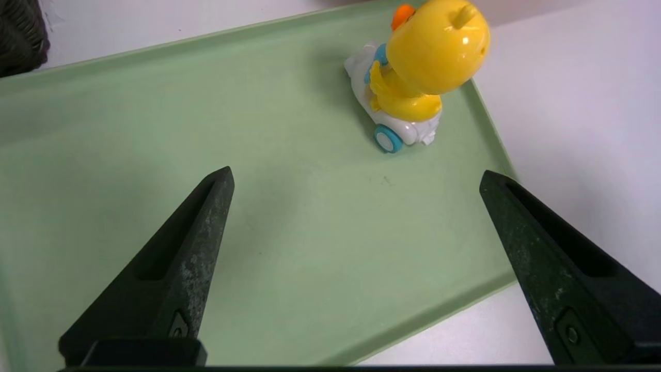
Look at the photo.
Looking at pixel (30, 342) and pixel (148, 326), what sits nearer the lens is pixel (148, 326).
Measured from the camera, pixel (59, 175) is twenty-three centimetres away.
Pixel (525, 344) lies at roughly twenty-seven centimetres from the camera.
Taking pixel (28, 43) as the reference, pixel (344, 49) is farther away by eight centimetres.
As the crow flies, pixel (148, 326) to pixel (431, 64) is eighteen centimetres.
